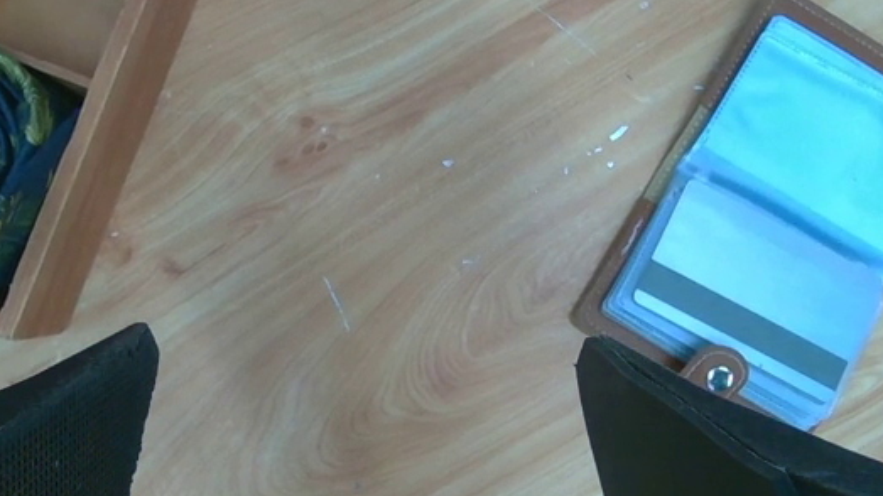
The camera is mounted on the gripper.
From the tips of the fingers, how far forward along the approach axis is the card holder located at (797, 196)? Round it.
About 0.12 metres along the axis.

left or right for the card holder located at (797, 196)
Right, as far as I can tell.

